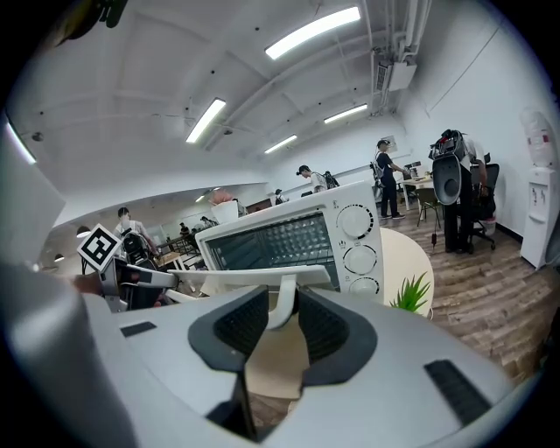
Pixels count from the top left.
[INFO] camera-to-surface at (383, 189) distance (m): 2.63
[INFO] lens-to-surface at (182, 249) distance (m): 3.63
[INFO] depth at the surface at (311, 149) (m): 4.54
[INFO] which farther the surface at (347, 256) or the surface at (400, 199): surface at (400, 199)
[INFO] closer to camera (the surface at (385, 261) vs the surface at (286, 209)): surface at (286, 209)
